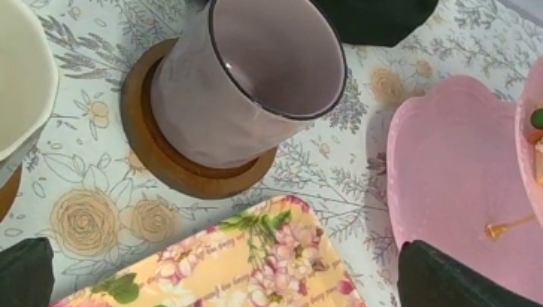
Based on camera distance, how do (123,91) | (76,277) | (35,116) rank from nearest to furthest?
(35,116), (76,277), (123,91)

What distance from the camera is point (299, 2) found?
0.373 metres

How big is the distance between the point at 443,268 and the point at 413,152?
16.09 inches

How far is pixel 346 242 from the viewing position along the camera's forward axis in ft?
1.474

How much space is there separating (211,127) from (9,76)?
0.394ft

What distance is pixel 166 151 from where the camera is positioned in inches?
14.97

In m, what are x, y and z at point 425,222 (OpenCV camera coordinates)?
(0.118, 0.054, 0.500)

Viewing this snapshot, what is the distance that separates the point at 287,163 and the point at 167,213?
0.103 m

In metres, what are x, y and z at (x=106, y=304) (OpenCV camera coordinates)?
(-0.088, 0.080, 0.334)

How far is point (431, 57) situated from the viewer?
0.591m

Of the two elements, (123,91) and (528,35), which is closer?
(123,91)

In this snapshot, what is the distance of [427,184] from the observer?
0.518 m

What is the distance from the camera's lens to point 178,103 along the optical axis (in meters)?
0.359

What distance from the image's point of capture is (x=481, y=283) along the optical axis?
0.113 meters

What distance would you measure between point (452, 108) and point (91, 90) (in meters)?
0.330

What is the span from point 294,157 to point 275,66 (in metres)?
0.078

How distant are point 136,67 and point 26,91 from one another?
14.8 cm

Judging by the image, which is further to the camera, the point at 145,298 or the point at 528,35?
the point at 528,35

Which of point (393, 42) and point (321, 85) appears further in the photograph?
point (393, 42)

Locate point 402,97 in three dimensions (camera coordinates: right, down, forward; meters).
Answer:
(0.108, -0.046, 0.545)

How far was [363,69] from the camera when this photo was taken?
0.531 m

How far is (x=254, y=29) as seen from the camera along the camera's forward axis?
15.23 inches

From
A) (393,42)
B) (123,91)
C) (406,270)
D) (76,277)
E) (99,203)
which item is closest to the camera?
(406,270)
